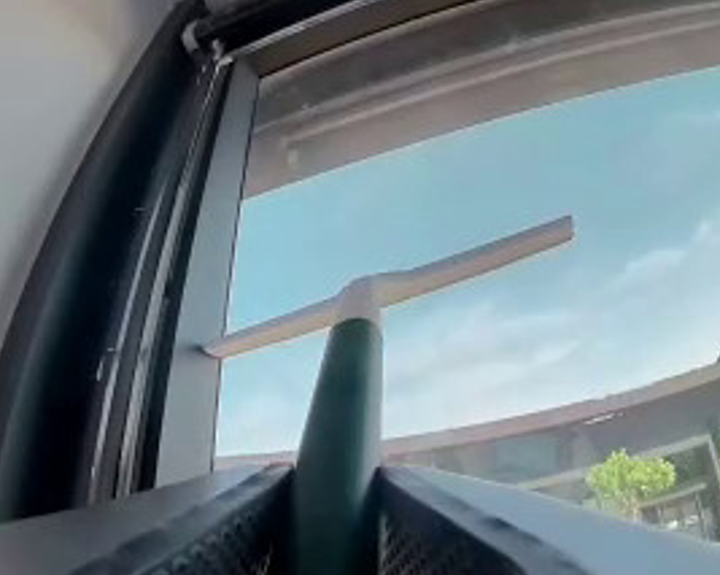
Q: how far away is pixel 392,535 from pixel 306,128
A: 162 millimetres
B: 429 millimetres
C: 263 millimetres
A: B
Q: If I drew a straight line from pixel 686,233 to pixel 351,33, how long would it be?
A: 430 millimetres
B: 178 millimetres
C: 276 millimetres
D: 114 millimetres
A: A
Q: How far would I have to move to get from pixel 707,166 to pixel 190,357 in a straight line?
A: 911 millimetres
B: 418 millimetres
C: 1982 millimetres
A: B
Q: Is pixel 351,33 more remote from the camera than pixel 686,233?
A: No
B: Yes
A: B
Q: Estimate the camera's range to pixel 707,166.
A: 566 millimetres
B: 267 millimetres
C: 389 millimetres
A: B
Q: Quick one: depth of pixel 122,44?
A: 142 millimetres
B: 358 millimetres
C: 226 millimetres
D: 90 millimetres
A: B
